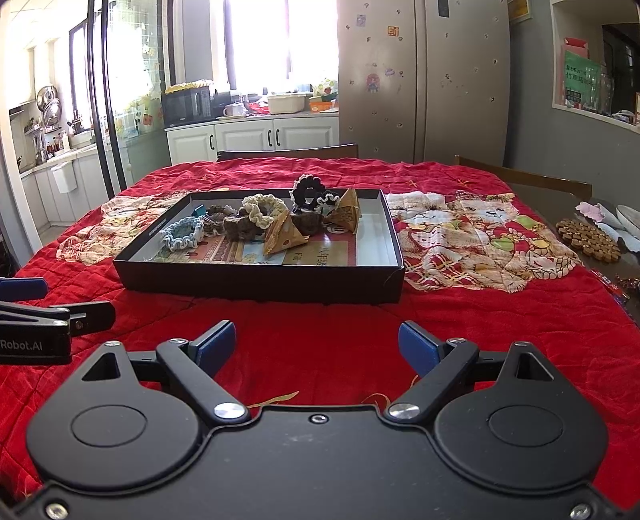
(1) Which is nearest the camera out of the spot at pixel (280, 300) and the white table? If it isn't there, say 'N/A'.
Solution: N/A
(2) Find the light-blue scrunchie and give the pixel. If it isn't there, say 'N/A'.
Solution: (182, 236)
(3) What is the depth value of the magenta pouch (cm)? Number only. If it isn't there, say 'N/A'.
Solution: N/A
